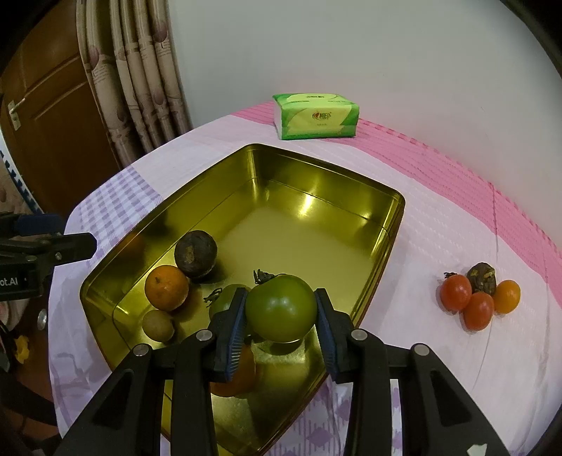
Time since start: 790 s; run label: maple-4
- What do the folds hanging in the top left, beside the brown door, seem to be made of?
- fabric
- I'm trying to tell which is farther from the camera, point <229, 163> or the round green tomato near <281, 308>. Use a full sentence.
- Checking point <229, 163> against the round green tomato near <281, 308>, the farther from the camera turns out to be point <229, 163>.
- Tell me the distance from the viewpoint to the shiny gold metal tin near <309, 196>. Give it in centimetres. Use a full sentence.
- In this image, the depth of the shiny gold metal tin near <309, 196> is roughly 22.9 centimeters.
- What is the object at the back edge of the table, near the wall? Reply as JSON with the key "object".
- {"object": "green and yellow packet"}
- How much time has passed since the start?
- 790 s
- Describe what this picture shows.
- A black gripper holds a round green fruit over a shiny gold tray with more fruit in it, on a table covered with a patterned cloth, with a few more small fruits lying to the right.
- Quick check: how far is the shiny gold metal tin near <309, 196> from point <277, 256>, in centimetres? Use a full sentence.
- Going straight from the shiny gold metal tin near <309, 196> to point <277, 256> covers 8.3 centimeters.
